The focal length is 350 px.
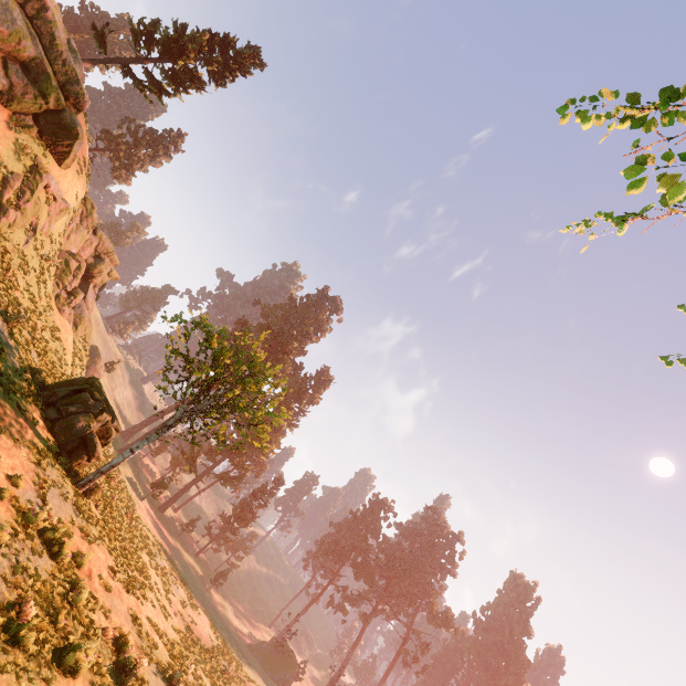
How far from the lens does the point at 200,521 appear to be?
72264mm

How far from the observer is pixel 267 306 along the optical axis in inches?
2406

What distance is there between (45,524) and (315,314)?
54450 millimetres

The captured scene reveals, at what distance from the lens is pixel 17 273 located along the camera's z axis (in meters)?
18.8

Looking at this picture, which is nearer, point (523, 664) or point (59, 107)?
point (59, 107)

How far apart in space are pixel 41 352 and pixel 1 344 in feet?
23.1

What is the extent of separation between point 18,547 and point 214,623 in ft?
102

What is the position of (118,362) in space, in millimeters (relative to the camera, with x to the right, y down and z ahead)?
(-33286, 2999, 52356)

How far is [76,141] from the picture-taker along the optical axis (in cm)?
1934

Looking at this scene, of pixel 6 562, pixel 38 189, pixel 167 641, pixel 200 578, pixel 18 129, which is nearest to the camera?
pixel 6 562

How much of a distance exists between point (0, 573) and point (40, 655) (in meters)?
1.87

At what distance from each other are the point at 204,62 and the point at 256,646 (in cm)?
6285

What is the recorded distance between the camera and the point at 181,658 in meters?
15.1

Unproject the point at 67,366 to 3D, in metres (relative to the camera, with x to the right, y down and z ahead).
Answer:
(-19.03, 1.63, 24.41)

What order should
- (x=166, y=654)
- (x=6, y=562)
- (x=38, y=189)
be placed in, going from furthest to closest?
1. (x=38, y=189)
2. (x=166, y=654)
3. (x=6, y=562)

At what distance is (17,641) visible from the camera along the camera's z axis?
6.56 metres

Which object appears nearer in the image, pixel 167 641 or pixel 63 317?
pixel 167 641

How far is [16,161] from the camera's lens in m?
17.9

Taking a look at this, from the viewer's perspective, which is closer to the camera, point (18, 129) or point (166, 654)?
point (166, 654)

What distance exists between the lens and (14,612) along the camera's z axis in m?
7.05

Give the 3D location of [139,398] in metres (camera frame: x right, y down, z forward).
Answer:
(-44.69, 12.20, 77.44)

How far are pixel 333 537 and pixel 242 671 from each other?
153ft

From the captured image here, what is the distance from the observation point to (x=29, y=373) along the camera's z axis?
1430 cm
